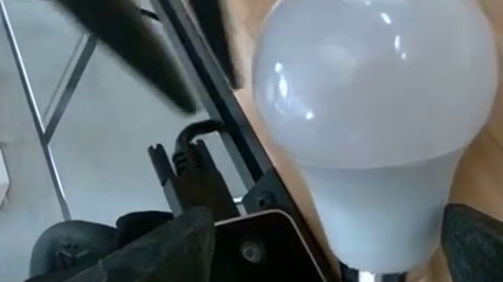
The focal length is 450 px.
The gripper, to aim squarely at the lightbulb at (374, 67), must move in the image up.
